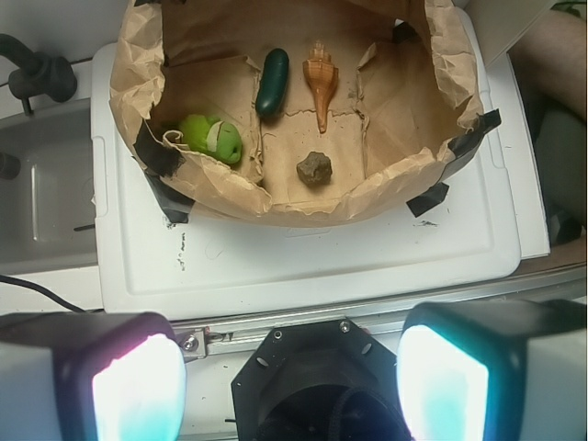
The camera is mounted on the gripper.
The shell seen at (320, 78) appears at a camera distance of 0.285 m.
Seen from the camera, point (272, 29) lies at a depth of 0.297 m.
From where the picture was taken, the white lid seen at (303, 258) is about 0.292 m away.
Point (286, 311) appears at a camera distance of 0.288 m.
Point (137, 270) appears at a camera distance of 0.295 m.
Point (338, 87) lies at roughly 0.306 m from the camera.
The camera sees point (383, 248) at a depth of 0.291 m.
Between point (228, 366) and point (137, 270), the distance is 0.129 m.
